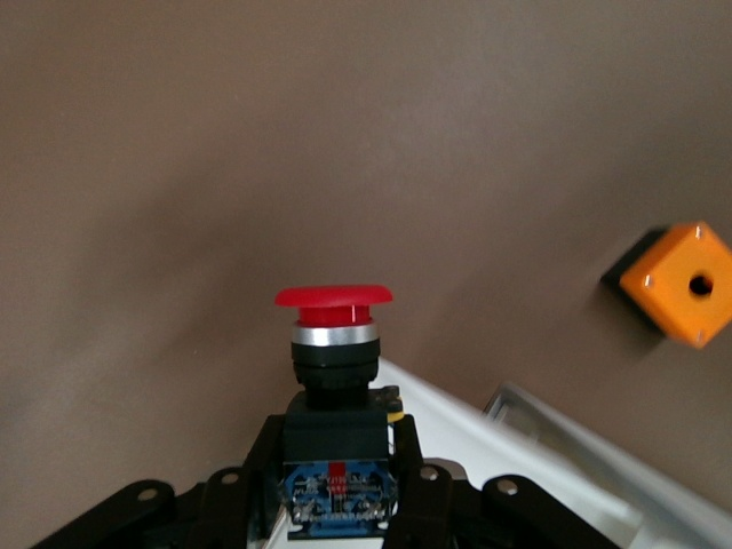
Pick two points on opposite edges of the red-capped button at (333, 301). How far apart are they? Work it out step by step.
True span ~ 1.3 cm
Edges: (333, 286), (334, 327)
Span in pixels = sqrt((334 - 333)**2 + (327 - 286)**2) = 41 px
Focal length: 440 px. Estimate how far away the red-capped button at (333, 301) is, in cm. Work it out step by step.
Distance from the camera = focal length * true span / span in pixels = 440 * 1.3 / 41 = 14.0 cm
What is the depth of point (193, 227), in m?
0.41
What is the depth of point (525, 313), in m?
0.43
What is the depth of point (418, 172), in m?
0.42
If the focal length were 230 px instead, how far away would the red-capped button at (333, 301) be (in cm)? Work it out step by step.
Distance from the camera = focal length * true span / span in pixels = 230 * 1.3 / 41 = 7.3 cm
